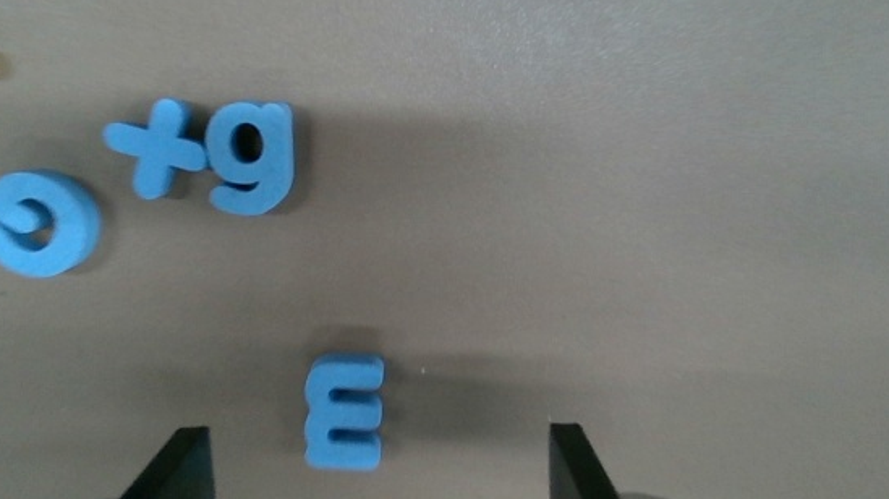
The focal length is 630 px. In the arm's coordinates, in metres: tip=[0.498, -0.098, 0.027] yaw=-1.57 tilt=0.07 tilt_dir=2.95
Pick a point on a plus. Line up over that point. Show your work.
Plus: at (156, 146)
Where the gripper would land: (387, 382)
Offset right in the picture ≈ -0.065 m
Offset up in the picture ≈ 0.076 m
Picture right, in the arm's axes = (cos(yaw), sin(yaw)) = (cos(-1.57), sin(-1.57)) = (0.001, -1.000)
Picture up, in the arm's axes = (-sin(yaw), cos(yaw)) = (1.000, 0.001)
Move = offset right × picture right + offset up × picture up = -0.065 × (0.001, -1.000) + 0.076 × (1.000, 0.001) = (0.076, 0.065) m
Goal = tip + move = (0.498, -0.098) + (0.076, 0.065) = (0.574, -0.033) m
Distance to move = √(0.076² + 0.065²) = 0.100 m
Already lined up (within 0.02 m)? 0.100 ≥ 0.02, so no
